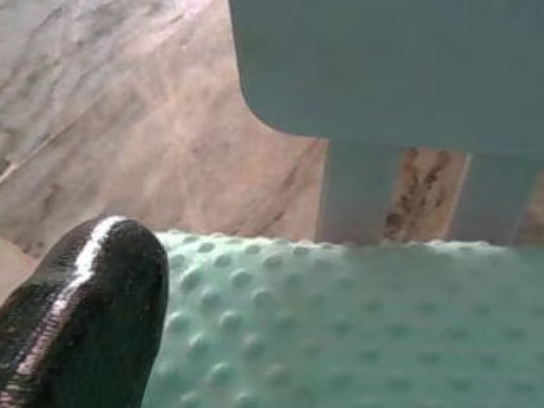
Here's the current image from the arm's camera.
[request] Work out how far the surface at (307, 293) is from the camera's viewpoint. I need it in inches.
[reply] about 14.4 inches
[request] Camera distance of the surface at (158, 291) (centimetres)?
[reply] about 10.0 centimetres
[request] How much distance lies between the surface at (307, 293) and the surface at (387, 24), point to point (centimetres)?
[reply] about 15.3 centimetres
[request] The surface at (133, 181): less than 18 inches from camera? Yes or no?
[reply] no
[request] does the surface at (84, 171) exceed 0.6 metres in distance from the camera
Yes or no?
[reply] yes
